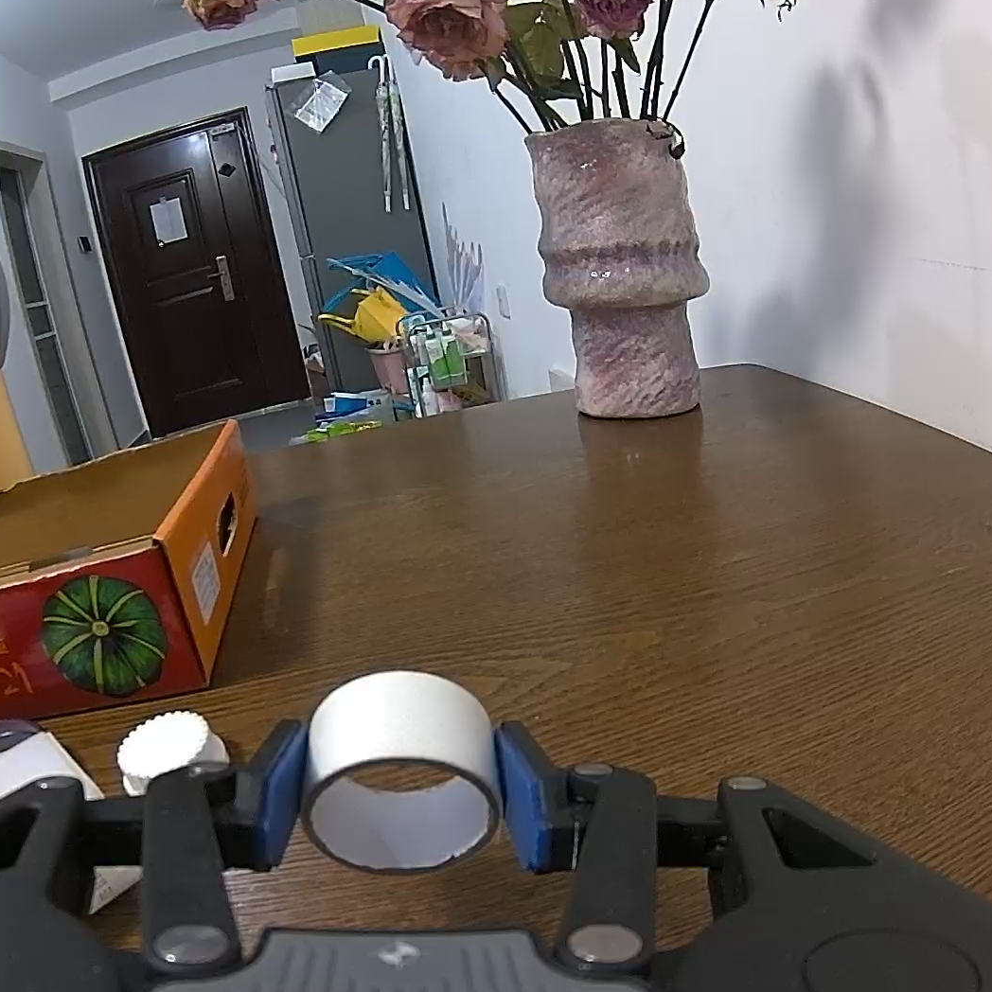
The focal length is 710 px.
Would the lens need a longer focus distance for the vase than for the white tape roll?
Answer: yes
Suppose the frame were flipped horizontally; would the vase then be leftward of the white tape roll?
Answer: yes
Using a heat-style depth colormap where near is light and far is dark, would the vase or the white tape roll be the darker patch? Answer the white tape roll or the vase.
Answer: the vase
Suppose a sheet of paper hides the photo's right half. Would most of the box at x=70, y=591 be hidden?
Answer: no
After a left-right flip of the image, is the vase to the right or left of the white tape roll?
Answer: left
